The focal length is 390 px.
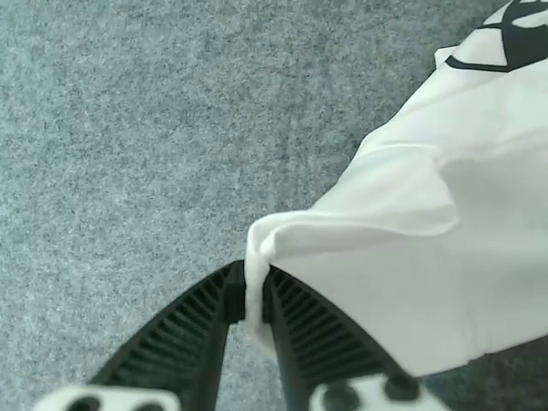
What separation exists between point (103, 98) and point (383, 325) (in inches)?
8.87

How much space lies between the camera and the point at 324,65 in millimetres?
227

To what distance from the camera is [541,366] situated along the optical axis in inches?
7.69

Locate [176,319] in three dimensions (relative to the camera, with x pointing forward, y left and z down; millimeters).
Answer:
(101, 25, 30)

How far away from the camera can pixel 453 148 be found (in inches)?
6.98

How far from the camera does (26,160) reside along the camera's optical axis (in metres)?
0.28

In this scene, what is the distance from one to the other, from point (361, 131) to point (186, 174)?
11.1cm

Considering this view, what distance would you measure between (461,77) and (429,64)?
0.116ft

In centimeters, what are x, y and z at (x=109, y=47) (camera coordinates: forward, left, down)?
(26.3, 11.0, -10.7)

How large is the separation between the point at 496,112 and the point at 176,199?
0.593 feet

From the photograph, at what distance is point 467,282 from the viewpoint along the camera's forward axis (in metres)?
0.18

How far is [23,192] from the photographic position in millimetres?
275

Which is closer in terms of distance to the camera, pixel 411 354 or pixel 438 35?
pixel 411 354

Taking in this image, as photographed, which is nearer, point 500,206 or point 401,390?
point 401,390

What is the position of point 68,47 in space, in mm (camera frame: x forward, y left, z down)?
(270, 142, -110)

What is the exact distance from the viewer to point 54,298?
0.871 ft

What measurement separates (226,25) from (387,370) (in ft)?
0.74

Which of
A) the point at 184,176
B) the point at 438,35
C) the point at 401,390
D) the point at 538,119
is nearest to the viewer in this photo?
the point at 401,390

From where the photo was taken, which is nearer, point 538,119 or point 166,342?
point 166,342

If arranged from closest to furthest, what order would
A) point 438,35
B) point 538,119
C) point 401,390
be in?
point 401,390 → point 538,119 → point 438,35

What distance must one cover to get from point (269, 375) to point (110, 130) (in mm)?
186

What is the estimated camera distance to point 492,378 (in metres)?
0.20

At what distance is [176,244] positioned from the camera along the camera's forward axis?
245 millimetres
